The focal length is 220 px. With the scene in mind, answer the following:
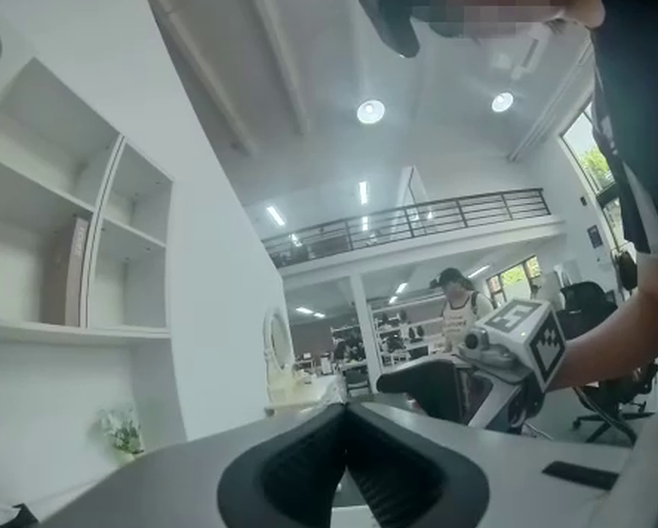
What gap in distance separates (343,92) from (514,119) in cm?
520.7

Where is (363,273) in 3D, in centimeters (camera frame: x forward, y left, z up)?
(514.4, -80.8, -21.5)

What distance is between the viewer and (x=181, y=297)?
3.460 feet

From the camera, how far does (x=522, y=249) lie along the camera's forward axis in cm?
551.0

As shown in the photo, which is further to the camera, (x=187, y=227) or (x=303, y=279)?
(x=303, y=279)

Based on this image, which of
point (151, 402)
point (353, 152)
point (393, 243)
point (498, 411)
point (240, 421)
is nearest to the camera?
point (498, 411)

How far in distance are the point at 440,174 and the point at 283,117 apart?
4.568 m

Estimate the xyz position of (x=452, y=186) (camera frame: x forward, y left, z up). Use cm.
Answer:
(578.6, -346.1, 228.9)

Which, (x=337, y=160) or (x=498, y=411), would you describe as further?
(x=337, y=160)

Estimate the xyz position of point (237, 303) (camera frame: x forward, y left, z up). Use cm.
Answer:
(166.5, 71.5, -29.5)

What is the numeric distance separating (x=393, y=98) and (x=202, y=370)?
22.189ft

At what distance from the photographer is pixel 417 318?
216.50 inches

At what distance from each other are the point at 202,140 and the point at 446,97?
628.1 cm

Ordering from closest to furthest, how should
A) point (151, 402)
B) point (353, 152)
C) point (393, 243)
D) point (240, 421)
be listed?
point (151, 402)
point (240, 421)
point (393, 243)
point (353, 152)

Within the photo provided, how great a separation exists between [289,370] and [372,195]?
5.575m

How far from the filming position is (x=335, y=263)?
5.313 meters

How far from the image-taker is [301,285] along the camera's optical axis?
17.592 ft

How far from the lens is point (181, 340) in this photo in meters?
0.950

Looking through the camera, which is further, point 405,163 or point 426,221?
point 405,163

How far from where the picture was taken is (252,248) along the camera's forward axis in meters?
2.325

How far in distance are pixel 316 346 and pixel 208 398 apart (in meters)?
5.300

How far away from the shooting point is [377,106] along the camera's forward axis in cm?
448.5

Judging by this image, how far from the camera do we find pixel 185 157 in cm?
137.0
